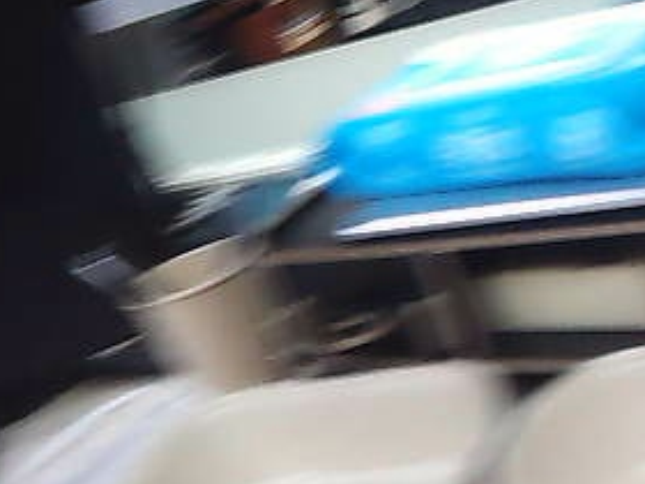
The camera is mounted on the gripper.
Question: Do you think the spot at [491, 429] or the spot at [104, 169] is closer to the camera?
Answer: spot at [491, 429]

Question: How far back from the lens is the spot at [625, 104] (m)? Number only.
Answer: 0.430

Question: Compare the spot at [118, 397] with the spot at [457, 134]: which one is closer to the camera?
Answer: spot at [457, 134]

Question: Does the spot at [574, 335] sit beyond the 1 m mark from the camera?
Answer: No.

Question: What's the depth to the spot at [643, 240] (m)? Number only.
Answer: 0.459

